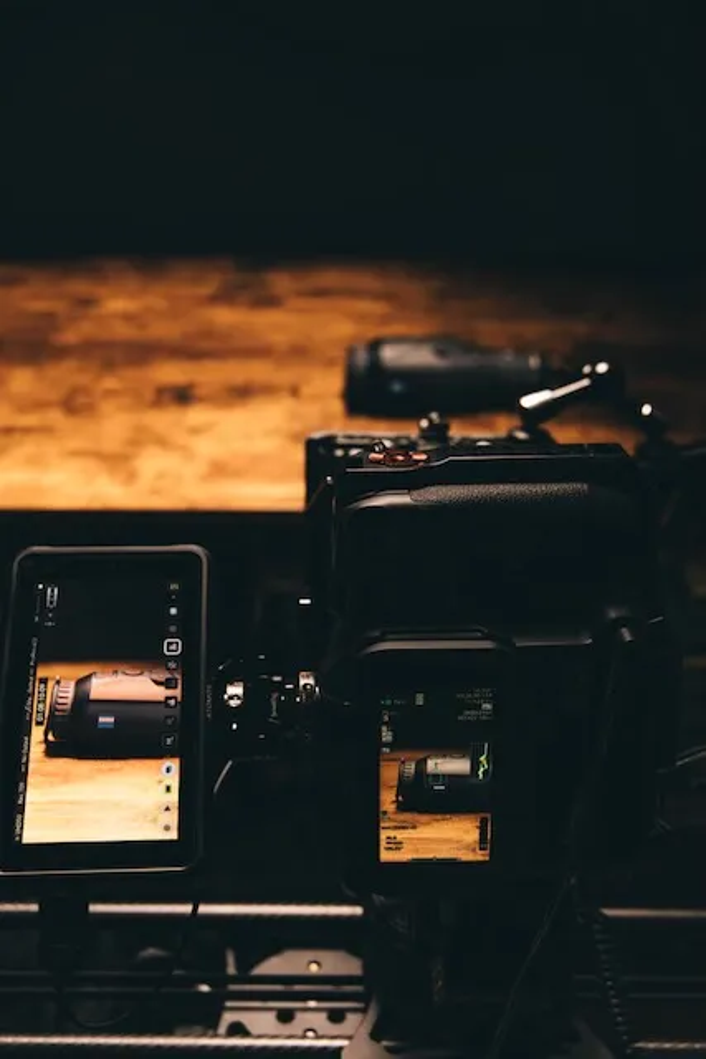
The screen displaying lens image located at 101,713 — how long is it (mm)? Roughly is fine. Format: JSON
Answer:
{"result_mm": 108}
Does the screen displaying lens image located at 101,713 measure less than 29 millimetres from side to side? Format: JSON
Answer:
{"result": false}
At what distance from the camera does the screen displaying lens image located at 101,713 appear (mm)? Roughly is fine. Format: JSON
Answer:
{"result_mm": 739}
How wide must the gripper open to fit around the camera body located at 500,632 (mm)? Roughly is fine. Format: JSON
Answer:
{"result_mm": 139}
